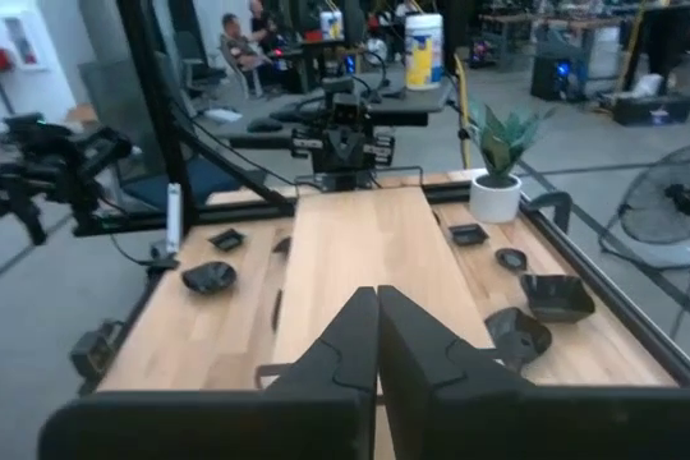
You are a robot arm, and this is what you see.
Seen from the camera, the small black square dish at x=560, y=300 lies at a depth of 22.6 inches.
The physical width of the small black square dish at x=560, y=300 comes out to 3.3 inches.
